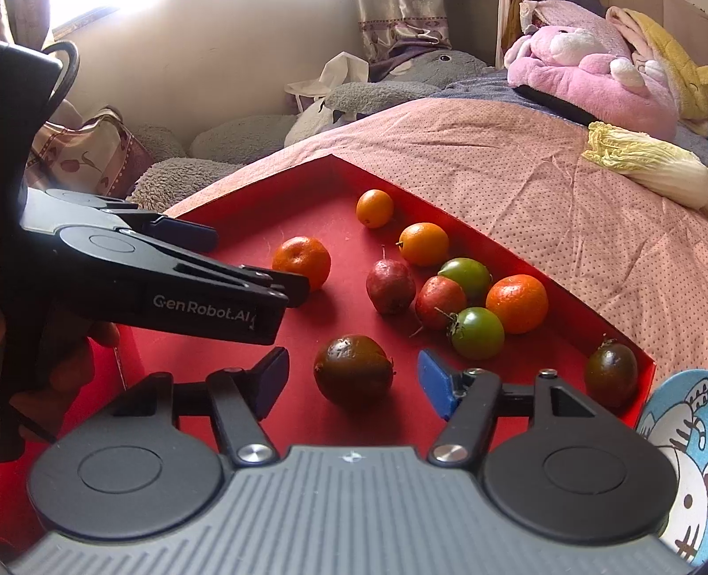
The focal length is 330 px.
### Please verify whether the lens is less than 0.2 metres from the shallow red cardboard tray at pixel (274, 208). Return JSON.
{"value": false}

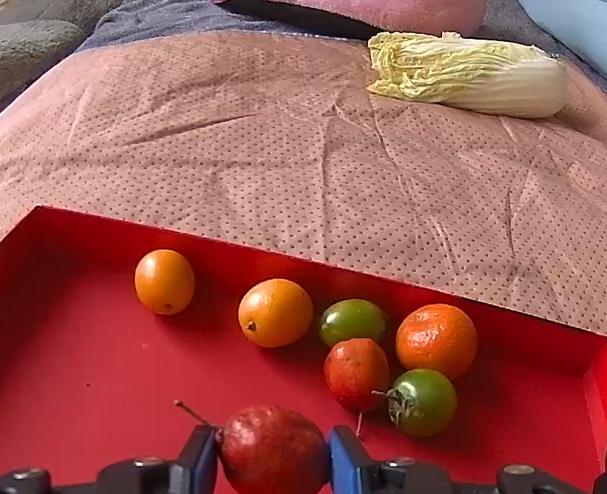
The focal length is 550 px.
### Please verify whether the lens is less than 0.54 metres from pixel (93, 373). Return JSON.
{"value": true}

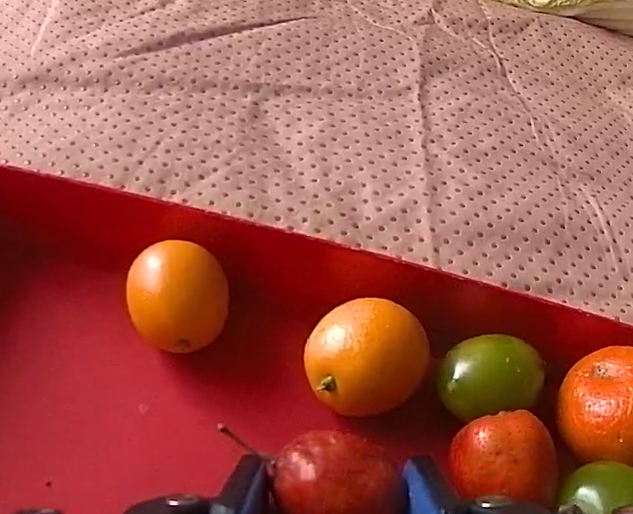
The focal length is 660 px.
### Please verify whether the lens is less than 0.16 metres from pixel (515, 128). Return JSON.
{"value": false}

